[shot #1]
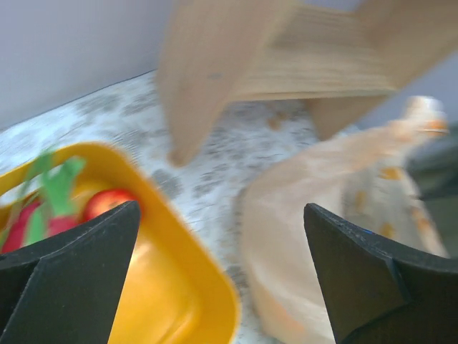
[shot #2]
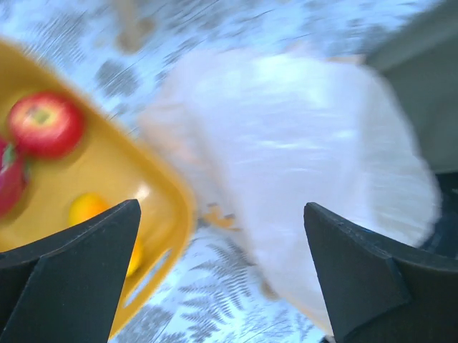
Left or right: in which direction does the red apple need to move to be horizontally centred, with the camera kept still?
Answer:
right
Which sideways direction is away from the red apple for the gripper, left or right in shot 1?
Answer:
right
